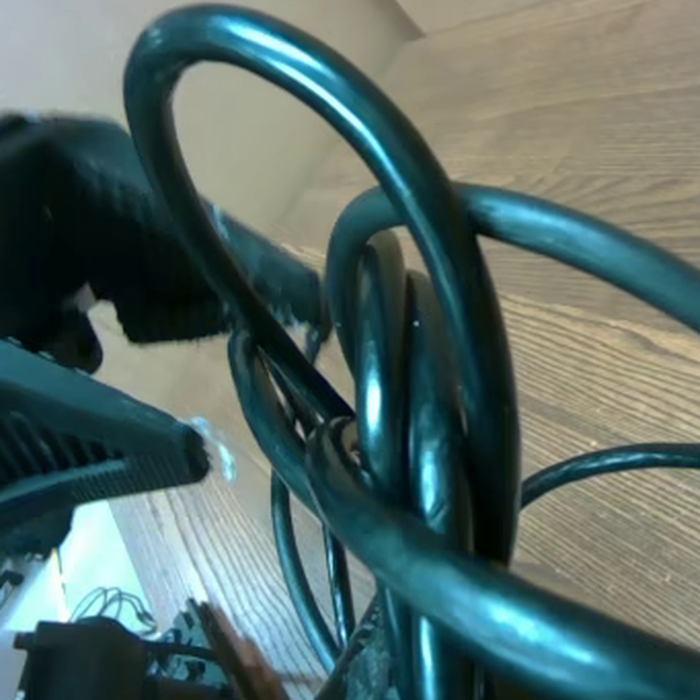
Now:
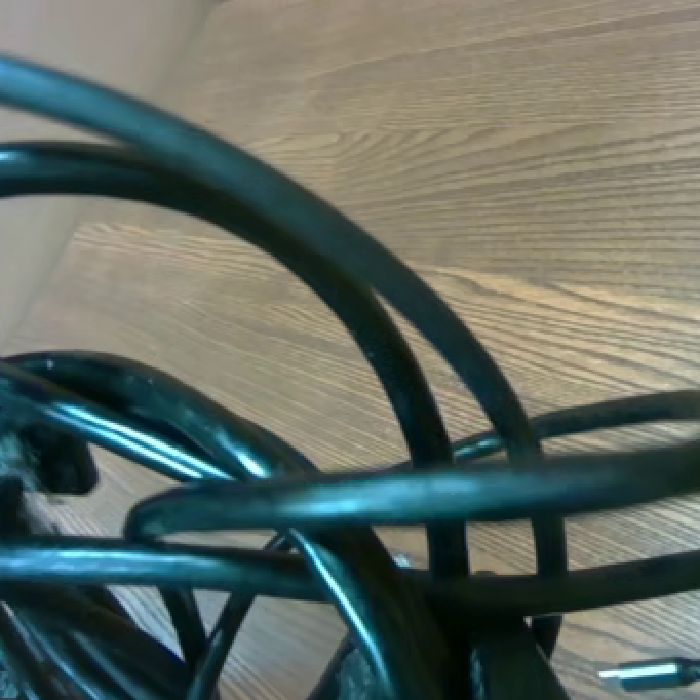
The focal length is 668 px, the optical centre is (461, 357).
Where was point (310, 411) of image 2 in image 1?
hidden
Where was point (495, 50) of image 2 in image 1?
[683, 98]
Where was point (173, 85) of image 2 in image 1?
hidden
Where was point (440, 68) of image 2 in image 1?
[623, 114]
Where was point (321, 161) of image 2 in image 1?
hidden
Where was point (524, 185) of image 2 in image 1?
out of view
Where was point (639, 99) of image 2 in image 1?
out of view
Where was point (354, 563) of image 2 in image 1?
on the gripper
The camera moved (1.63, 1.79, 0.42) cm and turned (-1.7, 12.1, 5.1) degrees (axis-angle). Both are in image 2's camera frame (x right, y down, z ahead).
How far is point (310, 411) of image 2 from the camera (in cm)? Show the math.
Same point in image 1: hidden, so can't triangulate
Estimated depth ≈ 47.5 cm
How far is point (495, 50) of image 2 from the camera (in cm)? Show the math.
Same point in image 1: (683, 98)
Lens distortion: small
Corrected for the turn = (683, 98) rotated by (1.7, -12.1, -5.1) degrees = (513, 74)
Shift in y = 74 − 50 = 24 px
Pixels from centre = 74 − 357 = -283 px
Depth = (focal length × move down − pixels from centre × move ahead) / shift = (668 × 1.79 − (-283) × 0.42) / 24 = (1195.72 − (-118.86)) / 24 = 1314.58 / 24 = 54.8 cm
